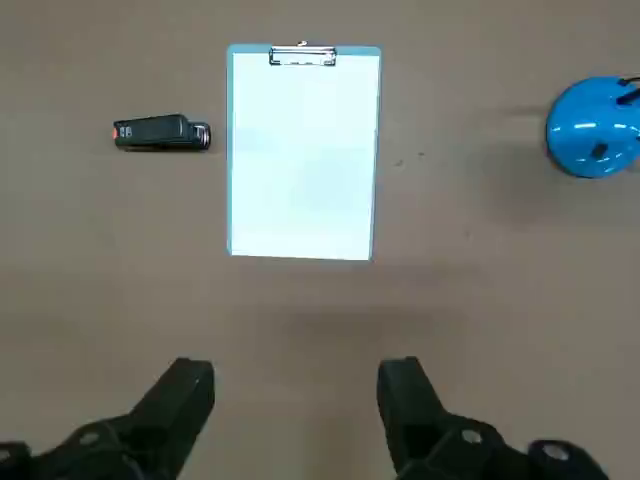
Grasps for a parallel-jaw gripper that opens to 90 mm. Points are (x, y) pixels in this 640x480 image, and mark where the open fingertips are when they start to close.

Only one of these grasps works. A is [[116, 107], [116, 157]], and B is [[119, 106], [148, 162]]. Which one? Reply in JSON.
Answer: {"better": "B", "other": "slips"}

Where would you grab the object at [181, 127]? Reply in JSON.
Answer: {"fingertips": [[155, 112], [158, 152]]}

